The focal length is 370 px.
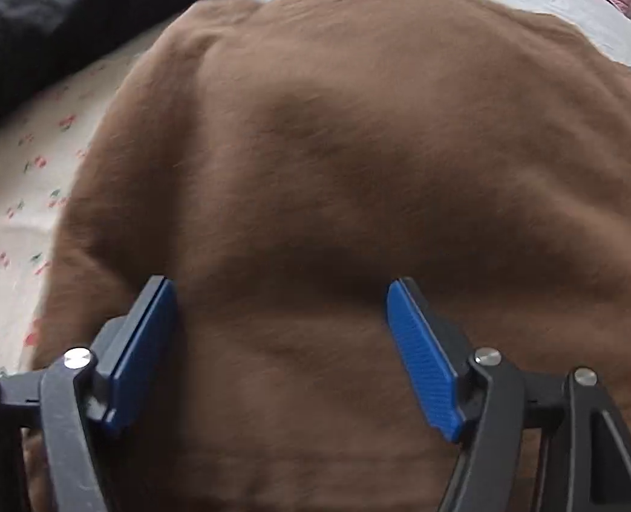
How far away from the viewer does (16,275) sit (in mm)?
143

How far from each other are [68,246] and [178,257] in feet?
0.124

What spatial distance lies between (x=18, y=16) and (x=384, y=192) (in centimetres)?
28.6

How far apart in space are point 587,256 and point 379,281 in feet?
0.288

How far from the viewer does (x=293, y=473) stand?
90mm

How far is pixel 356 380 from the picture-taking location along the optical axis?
4.08 inches

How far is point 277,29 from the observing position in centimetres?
15.2

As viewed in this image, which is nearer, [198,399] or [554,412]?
[554,412]

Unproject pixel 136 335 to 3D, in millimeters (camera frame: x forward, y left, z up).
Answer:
(81, 42, -20)

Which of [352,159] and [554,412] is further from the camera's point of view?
[352,159]

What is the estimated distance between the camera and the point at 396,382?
10.4cm

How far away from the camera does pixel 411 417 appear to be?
0.099 meters

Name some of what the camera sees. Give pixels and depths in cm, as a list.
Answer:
- large brown garment (385, 172): 12.1 cm

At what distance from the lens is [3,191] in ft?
0.541

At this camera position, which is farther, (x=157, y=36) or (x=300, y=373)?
(x=157, y=36)

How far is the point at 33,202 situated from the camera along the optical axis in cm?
16.5

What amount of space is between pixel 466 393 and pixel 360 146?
8.5cm

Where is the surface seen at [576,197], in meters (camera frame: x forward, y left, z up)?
(0.132, -0.115, 0.019)
